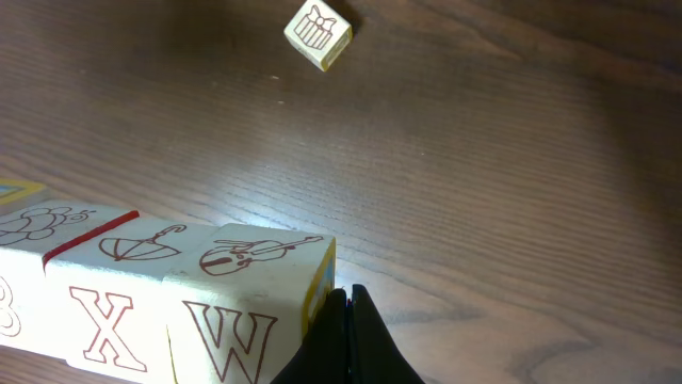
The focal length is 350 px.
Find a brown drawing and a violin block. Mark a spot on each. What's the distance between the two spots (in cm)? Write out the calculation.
Brown drawing: at (131, 250), depth: about 9.0 cm
Violin block: at (247, 288), depth: about 7.6 cm
Offset in the image plane: about 3.5 cm
Depth offset = 9.0 - 7.6 = 1.4 cm
Straight-line distance = sqrt(offset in the image plane^2 + depth offset^2) = sqrt(3.5^2 + 1.4^2) = 3.8 cm
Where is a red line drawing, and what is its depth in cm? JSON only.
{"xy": [216, 262], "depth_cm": 8.6}
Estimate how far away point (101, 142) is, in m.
0.257
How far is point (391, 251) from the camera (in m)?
0.252
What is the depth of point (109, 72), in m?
0.251
